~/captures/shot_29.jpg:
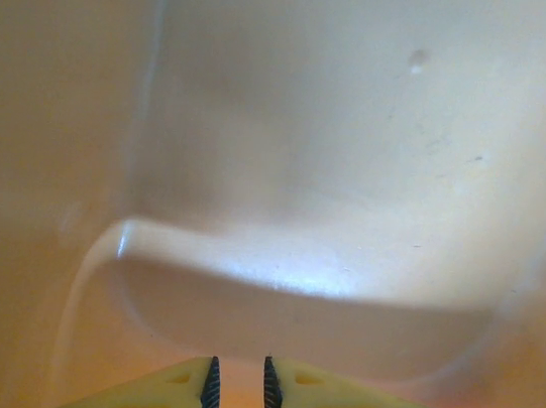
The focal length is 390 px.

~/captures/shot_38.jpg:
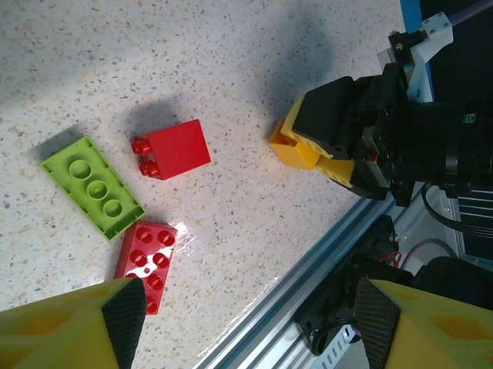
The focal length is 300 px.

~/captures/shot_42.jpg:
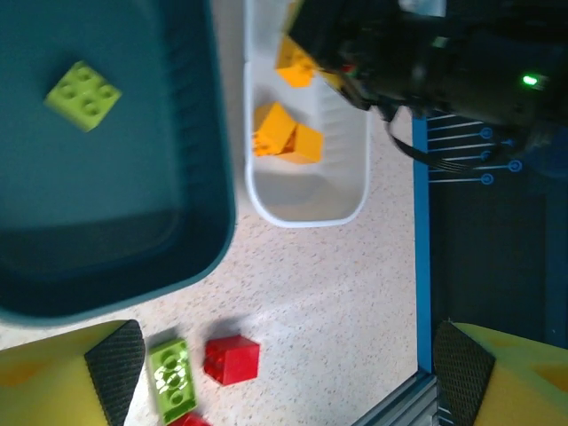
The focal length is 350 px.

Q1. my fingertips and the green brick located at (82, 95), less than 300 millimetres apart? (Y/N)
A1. Y.

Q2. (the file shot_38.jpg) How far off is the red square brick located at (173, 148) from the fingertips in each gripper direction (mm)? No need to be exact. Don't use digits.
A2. Fifty-two millimetres left / four millimetres up / one hundred nineteen millimetres forward.

